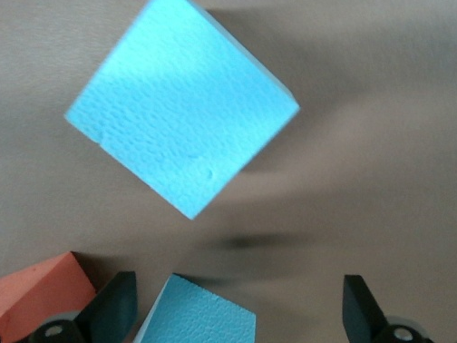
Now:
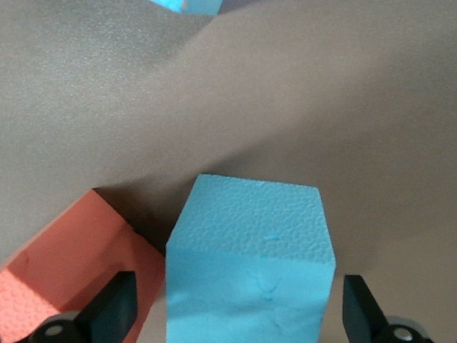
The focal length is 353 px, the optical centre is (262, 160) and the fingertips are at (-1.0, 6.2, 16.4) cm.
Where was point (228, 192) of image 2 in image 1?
[190, 302]
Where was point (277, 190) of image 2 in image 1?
[225, 309]
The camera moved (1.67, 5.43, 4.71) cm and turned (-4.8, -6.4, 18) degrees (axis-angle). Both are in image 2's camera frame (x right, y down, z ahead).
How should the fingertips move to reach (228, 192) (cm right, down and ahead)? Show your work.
Same point in image 1: (190, 302)
Lens distortion: small
Without the rotation = (190, 302) rotated by (4.8, 6.4, -18) degrees = (272, 276)
Shift in y = 276 - 192 = 84 px
Pixels from centre = 276 - 160 = 116 px
Depth = (focal length * move down - pixels from centre * move ahead) / shift = (353 * 5.43 - 116 * 4.71) / 84 = (1916.79 - 546.36) / 84 = 1370.43 / 84 = 16.3 cm
Right of the camera = (x - centre x) * depth / focal length = (228 - 262) * 16.3 / 353 = -1.6 cm
Down from the camera = (y - centre y) * depth / focal length = (192 - 160) * 16.3 / 353 = 1.5 cm
Offset = (right, down, depth) - fingertips = (-1.6, 1.5, 16.3) - (-1.0, 6.2, 16.4) = (-0.6, -4.7, -0.1) cm
Between the fingers? no
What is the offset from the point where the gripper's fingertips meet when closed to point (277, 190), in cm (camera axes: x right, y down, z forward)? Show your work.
Same point in image 1: (225, 309)
Lens distortion: small
Without the rotation = (225, 309) rotated by (4.8, 6.4, -18) degrees = (306, 274)
Shift in y = 274 - 190 = 84 px
Pixels from centre = 274 - 160 = 114 px
Depth = (focal length * move down - pixels from centre * move ahead) / shift = (353 * 5.43 - 114 * 4.71) / 84 = (1916.79 - 536.94) / 84 = 1379.85 / 84 = 16.4 cm
Right of the camera = (x - centre x) * depth / focal length = (277 - 262) * 16.4 / 353 = 0.7 cm
Down from the camera = (y - centre y) * depth / focal length = (190 - 160) * 16.4 / 353 = 1.4 cm
Offset = (right, down, depth) - fingertips = (0.7, 1.4, 16.4) - (-1.0, 6.2, 16.4) = (1.7, -4.8, 0.0) cm
Between the fingers? no
